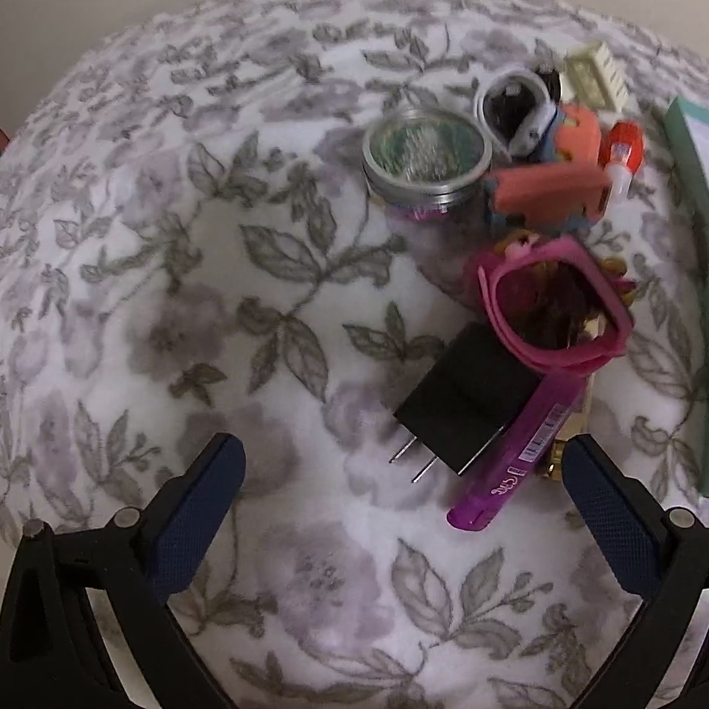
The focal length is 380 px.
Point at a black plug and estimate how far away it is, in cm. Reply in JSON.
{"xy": [468, 405], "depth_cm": 14.6}
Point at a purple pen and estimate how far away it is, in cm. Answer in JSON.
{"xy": [517, 449], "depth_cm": 13.7}
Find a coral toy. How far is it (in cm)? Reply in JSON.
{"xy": [551, 182], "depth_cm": 16.5}
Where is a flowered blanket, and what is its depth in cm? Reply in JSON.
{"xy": [166, 288], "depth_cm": 19.7}
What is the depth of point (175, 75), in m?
0.277
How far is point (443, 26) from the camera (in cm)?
27.2
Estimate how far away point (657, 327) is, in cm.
18.0
